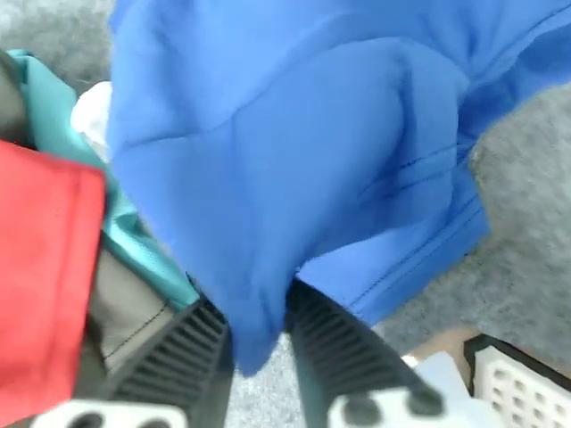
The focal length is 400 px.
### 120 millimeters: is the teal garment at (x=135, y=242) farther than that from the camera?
Yes

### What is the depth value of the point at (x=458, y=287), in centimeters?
The depth is 21.3 centimeters.

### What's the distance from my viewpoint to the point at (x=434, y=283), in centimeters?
21.5 centimeters, roughly.

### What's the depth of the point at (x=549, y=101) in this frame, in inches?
The camera is 7.6 inches from the point at (x=549, y=101).

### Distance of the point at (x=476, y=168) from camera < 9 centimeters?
No

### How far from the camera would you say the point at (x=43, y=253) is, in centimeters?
Estimated at 16.5 centimeters.

